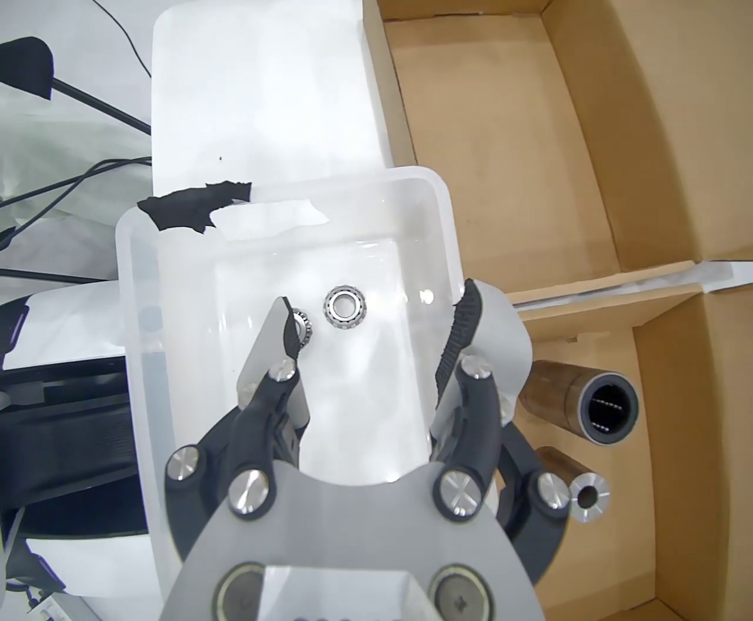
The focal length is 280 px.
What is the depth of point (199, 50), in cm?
26.7
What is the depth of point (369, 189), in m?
0.172
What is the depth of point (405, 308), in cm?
25.2
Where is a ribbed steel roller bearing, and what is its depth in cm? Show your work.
Pixel: (345, 306)
Edges: (345, 285), (345, 329)
Apparent size = 329 - 285 = 44 px
True size ≈ 3.7 cm
Distance from the camera = focal length · true size / apparent size = 280 · 3.7 / 44 = 23.5 cm
